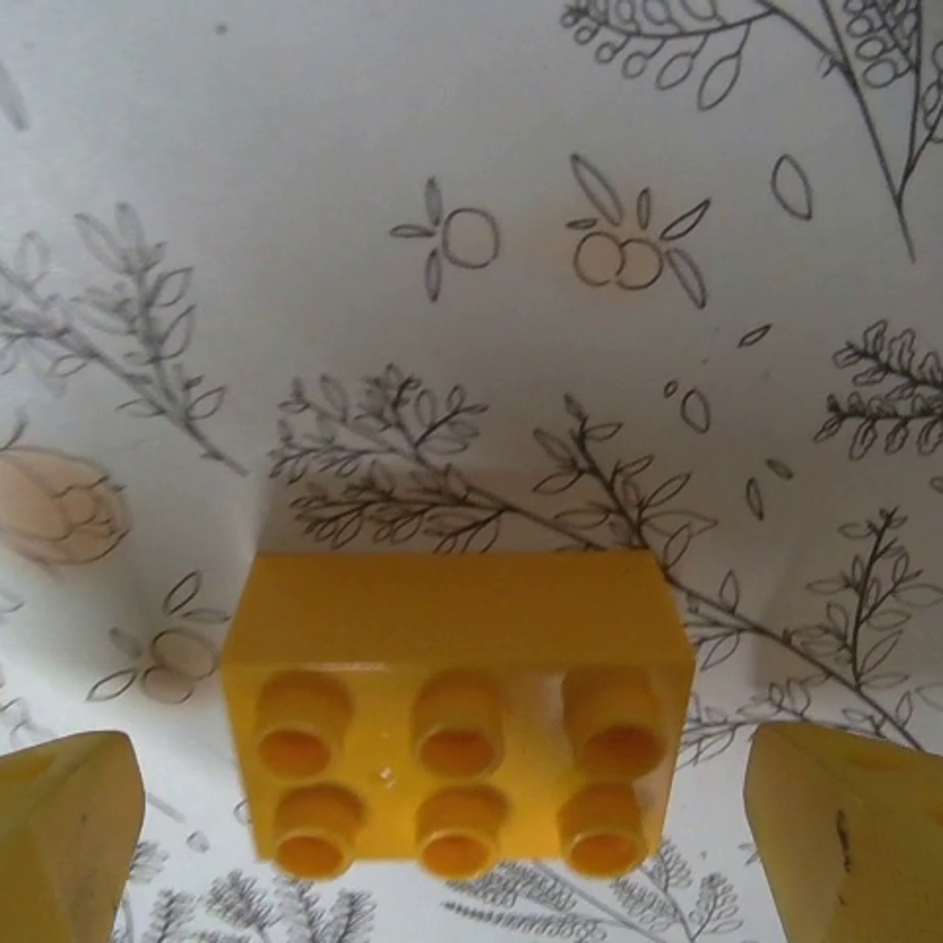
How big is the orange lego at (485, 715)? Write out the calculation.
True span ≈ 4.7 cm
Edges: (231, 718), (684, 714)
Apparent span = √((684 - 231)² + (718 - 714)²) = 453 px
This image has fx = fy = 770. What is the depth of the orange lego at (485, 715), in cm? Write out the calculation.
Distance = focal length · true span / apparent span = 770 · 4.7 / 453 = 8.0 cm
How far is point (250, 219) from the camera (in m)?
0.074
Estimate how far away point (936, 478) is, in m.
0.087
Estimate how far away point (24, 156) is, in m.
0.071
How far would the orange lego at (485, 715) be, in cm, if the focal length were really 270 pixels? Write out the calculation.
Distance = focal length · true span / apparent span = 270 · 4.7 / 453 = 2.8 cm
